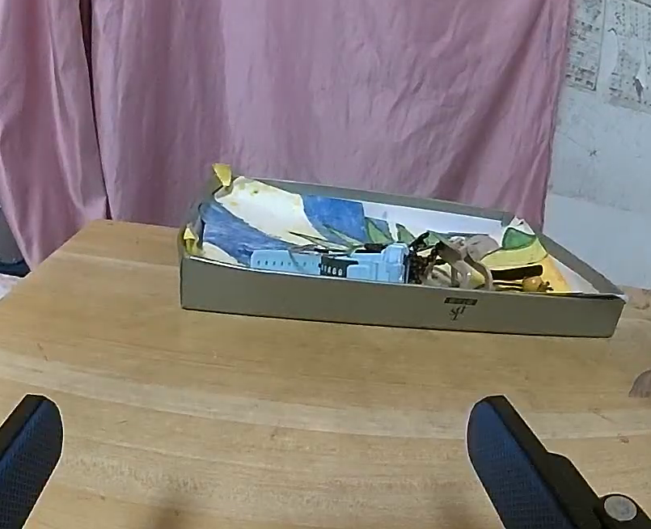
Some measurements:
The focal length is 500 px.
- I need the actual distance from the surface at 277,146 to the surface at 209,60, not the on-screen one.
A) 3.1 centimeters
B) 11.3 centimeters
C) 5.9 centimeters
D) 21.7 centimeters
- D) 21.7 centimeters
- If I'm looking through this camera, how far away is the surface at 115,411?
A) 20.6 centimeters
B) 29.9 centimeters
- A) 20.6 centimeters
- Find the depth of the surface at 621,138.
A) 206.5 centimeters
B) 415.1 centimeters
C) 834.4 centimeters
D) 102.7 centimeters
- D) 102.7 centimeters
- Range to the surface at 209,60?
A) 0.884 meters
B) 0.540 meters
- A) 0.884 meters
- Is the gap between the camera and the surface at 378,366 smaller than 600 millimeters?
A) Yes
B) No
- A) Yes
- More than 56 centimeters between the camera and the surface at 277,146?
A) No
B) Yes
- B) Yes
